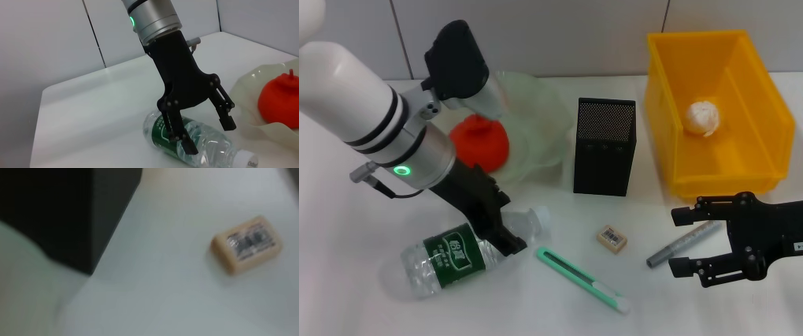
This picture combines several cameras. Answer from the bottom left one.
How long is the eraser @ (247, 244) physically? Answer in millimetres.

35 mm

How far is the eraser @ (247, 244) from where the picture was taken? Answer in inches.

10.7 in

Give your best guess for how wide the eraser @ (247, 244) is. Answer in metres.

0.024 m

